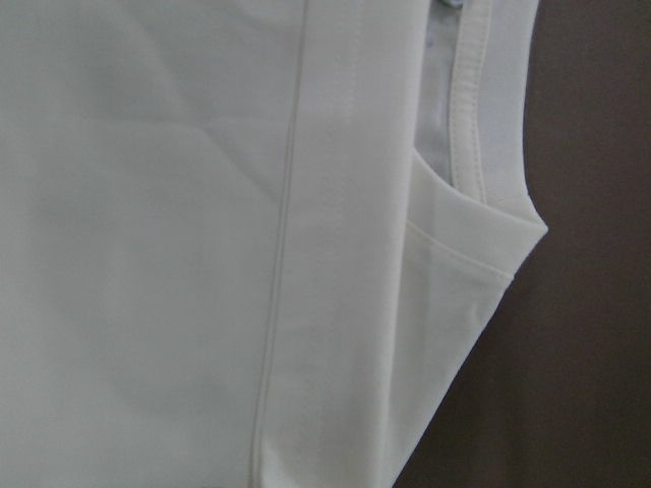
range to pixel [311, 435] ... 17.0 cm.
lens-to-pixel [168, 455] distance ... 16.8 cm.
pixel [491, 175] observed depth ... 17.8 cm.
